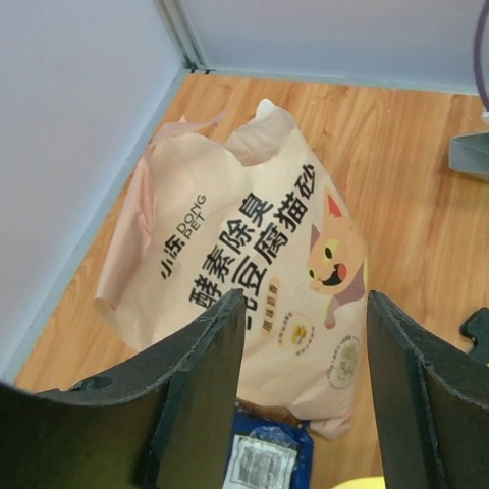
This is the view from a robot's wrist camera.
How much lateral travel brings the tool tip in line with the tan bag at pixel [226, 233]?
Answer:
left: 6.1 centimetres
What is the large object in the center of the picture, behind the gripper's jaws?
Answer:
A bag of cat litter
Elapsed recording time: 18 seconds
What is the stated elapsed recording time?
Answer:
The stated elapsed recording time is 18 seconds.
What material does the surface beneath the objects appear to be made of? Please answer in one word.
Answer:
Wood
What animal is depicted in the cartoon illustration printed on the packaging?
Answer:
The cartoon illustration depicts a cat.
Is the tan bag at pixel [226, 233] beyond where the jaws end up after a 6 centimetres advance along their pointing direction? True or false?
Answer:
true
